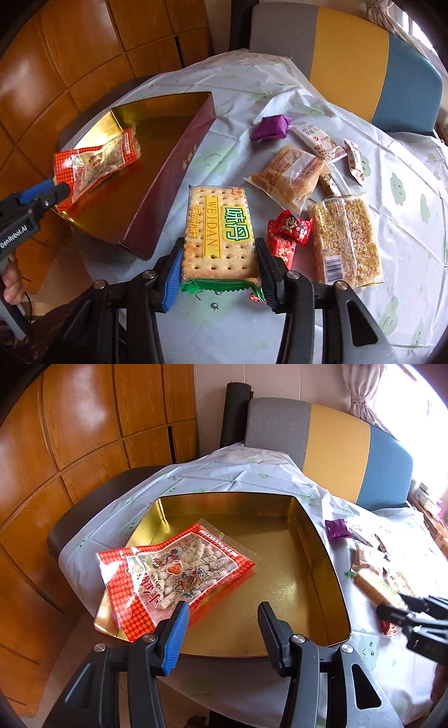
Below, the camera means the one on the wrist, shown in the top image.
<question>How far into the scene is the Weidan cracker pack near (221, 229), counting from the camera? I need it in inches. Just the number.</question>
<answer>4</answer>
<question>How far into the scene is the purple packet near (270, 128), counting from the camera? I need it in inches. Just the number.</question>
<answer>9</answer>
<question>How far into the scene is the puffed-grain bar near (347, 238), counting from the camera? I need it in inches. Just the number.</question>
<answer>5</answer>
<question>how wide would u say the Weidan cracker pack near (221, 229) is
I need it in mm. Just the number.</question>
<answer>44</answer>
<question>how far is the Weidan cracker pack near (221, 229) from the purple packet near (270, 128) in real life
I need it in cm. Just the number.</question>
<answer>19</answer>
